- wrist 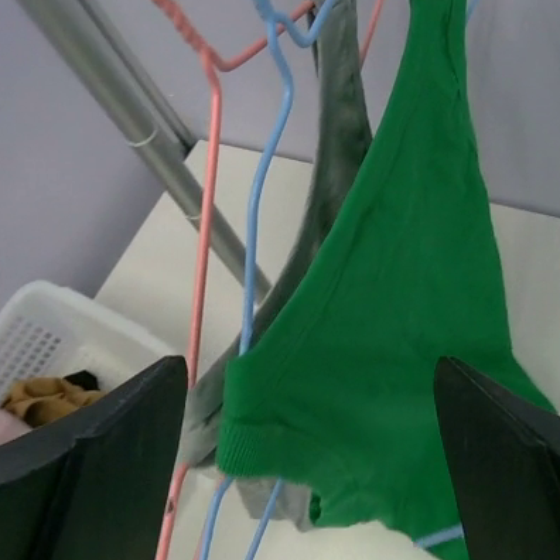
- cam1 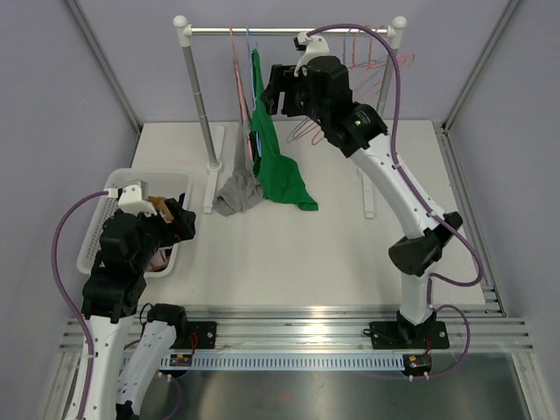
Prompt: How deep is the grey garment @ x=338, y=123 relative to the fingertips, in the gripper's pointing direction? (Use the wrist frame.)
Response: About 0.196 m.

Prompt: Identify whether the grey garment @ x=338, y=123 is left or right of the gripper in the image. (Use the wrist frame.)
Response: My answer: right.

